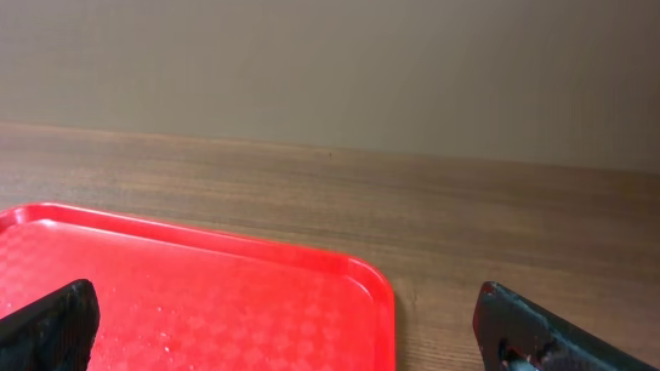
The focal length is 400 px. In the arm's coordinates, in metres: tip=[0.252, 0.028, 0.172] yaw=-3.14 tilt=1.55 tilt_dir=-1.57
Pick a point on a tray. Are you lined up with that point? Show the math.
Tray: pixel (223, 303)
Going straight down, the gripper lands: below the image
Gap right in the image ≈ -0.049 m
Gap up in the image ≈ 0.174 m
Image right, in the arm's axes = (cos(yaw), sin(yaw)) = (cos(-3.14), sin(-3.14)) = (-1.000, -0.002)
Image up, in the arm's axes = (-sin(yaw), cos(yaw)) = (0.002, -1.000)
Move = gap right * image right + gap up * image up = -0.049 * (-1.000, -0.002) + 0.174 * (0.002, -1.000) = (0.049, -0.174) m
Target = tip + move = (0.252, 0.028) + (0.049, -0.174) = (0.301, -0.146) m
Length of the move = sqrt(0.049^2 + (-0.174)^2) = 0.181 m
Lined up (within 0.02 m)? 0.181 >= 0.02, so no
